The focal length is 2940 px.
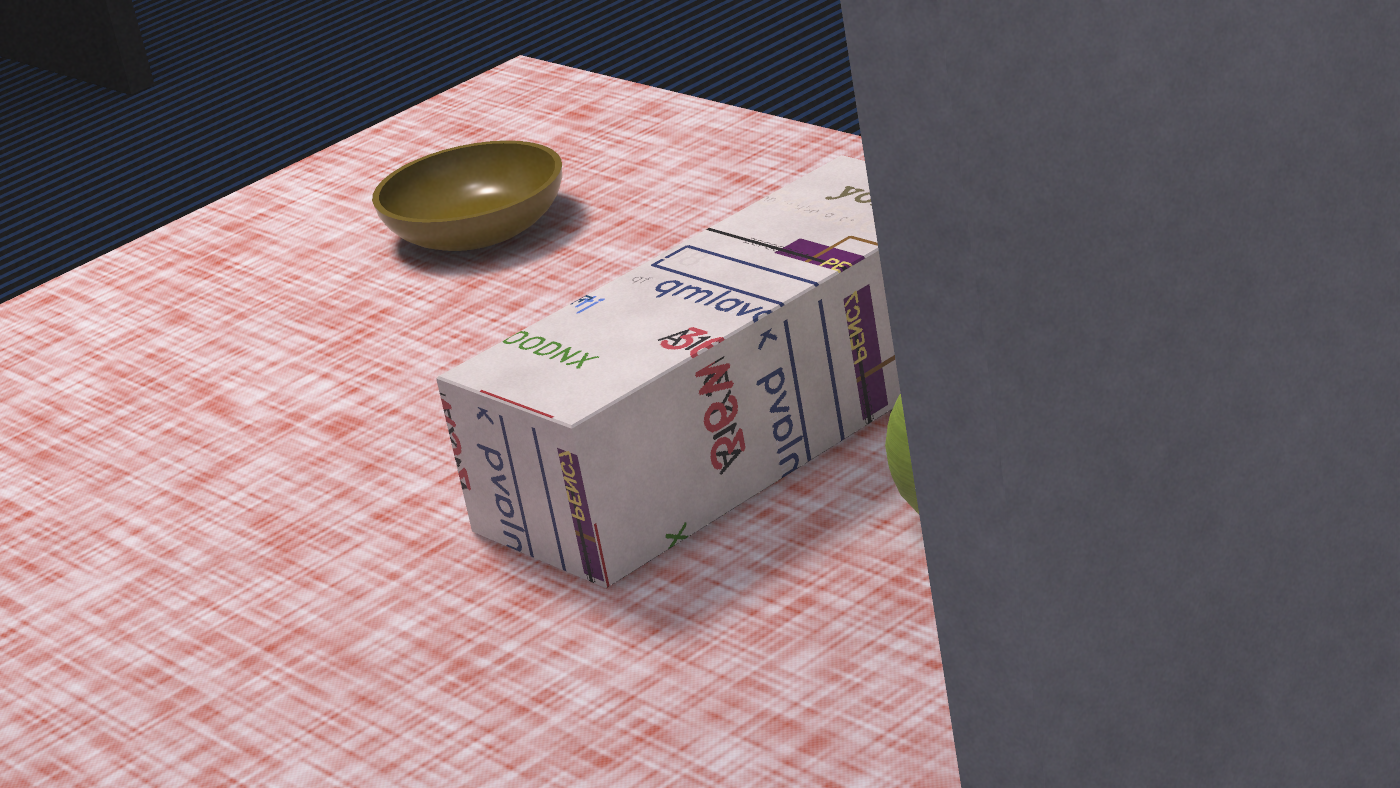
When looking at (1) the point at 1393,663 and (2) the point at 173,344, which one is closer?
(1) the point at 1393,663

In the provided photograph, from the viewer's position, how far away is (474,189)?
130.3 cm

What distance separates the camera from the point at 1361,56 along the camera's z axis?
49.5 centimetres

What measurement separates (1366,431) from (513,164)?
81.0cm

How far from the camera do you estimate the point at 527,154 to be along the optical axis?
129.5cm

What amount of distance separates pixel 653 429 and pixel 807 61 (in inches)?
111.40

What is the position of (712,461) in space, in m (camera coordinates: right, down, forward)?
(0.004, 0.023, 1.012)

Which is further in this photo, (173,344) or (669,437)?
(173,344)

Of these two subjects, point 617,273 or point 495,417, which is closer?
point 495,417

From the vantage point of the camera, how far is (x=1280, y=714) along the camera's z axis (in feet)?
1.723

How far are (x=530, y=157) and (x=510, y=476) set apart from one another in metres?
0.318

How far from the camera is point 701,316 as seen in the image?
3.347ft

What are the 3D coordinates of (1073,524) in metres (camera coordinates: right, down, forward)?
(0.060, 0.021, 0.470)

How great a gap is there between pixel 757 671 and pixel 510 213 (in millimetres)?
360

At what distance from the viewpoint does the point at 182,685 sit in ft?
3.225

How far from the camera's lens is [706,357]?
3.276 feet

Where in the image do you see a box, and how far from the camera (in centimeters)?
[680, 383], 99.3 centimeters

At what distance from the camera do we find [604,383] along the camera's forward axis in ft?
3.238
